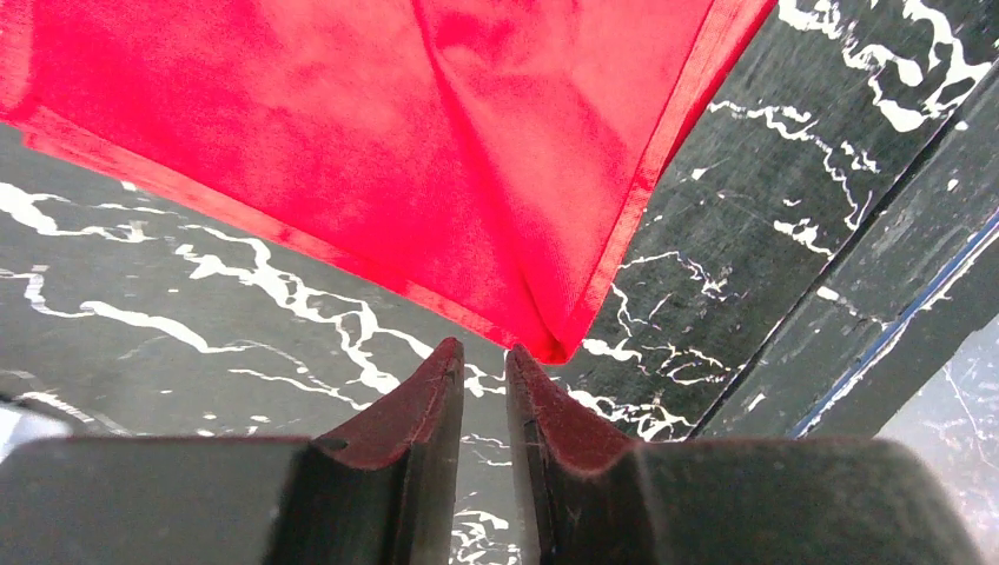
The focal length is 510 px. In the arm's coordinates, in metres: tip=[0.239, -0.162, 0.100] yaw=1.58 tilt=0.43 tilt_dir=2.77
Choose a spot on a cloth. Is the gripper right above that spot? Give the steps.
Cloth: pixel (435, 140)
Where the gripper would land: (453, 241)
Offset right in the image ≈ -0.006 m
Offset up in the image ≈ 0.043 m
Image right, in the arm's axes = (cos(yaw), sin(yaw)) = (cos(1.58), sin(1.58)) = (-0.009, 1.000)
Image up, in the arm's axes = (-sin(yaw), cos(yaw)) = (-1.000, -0.009)
Move = offset right × image right + offset up × image up = -0.006 × (-0.009, 1.000) + 0.043 × (-1.000, -0.009) = (-0.043, -0.006) m
Goal = tip + move = (0.239, -0.162) + (-0.043, -0.006) = (0.196, -0.168) m
Distance to move = √((-0.043)² + (-0.006)²) = 0.043 m
Lined up (within 0.02 m)? 0.043 ≥ 0.02, so no
